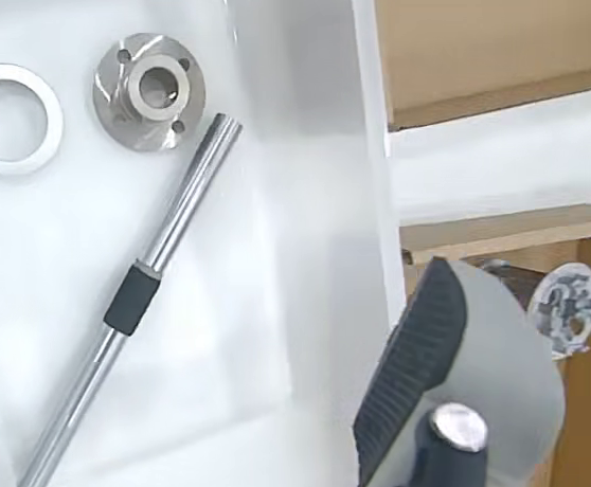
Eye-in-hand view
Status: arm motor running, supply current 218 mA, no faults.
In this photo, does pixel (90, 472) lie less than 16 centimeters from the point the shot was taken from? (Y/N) N
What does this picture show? A gripper reaches in from the edge near a white surface holding metal parts, with brown boxes or bins off to the right.
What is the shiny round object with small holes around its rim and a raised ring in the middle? It is a metal flange.
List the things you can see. Metal flange, metal rod with black sleeve, white ring, gripper finger, brown boxes or bins, speckled disc
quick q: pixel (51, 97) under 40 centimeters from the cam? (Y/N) Y
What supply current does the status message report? The reported supply current is 218 mA.
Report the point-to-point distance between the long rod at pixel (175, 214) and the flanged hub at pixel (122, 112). The distance is about 6.0 centimeters.
